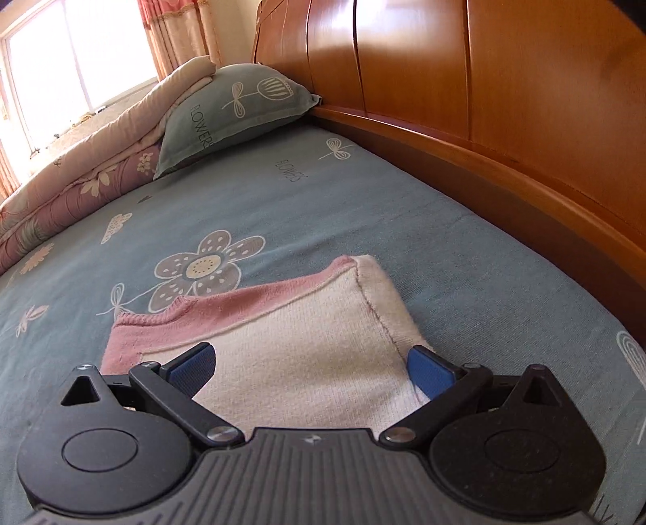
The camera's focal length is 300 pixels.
Along the viewing direction, how far away is the green pillow @ (x=238, y=105)? Measure in cm. 62.8 centimetres.
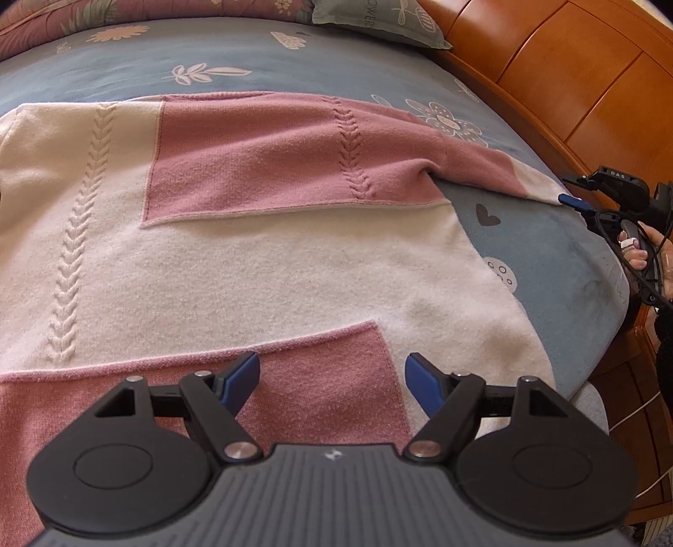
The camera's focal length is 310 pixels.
Along the viewing direction, how far away is the blue flowered bed sheet @ (x=560, y=253)? Measure in cm. 35.1 centimetres.
